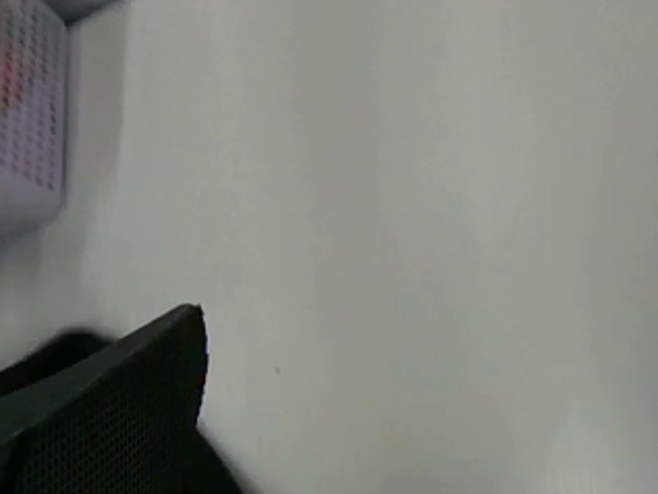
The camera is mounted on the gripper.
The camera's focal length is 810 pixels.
farther from camera: point (x=546, y=302) or point (x=88, y=121)? Answer: The more distant is point (x=88, y=121).
farther from camera: point (x=329, y=403) or point (x=133, y=239)? Answer: The more distant is point (x=133, y=239).
How far does point (x=162, y=239) lie from the point of view of this shot (mm)? Answer: Looks like 638 mm.
Give me the range from the camera to point (x=96, y=158). Report lengths in mm. Answer: 708 mm.
Where along the depth axis is point (x=138, y=260), counting from the camera (mm)? Answer: Looks like 648 mm.
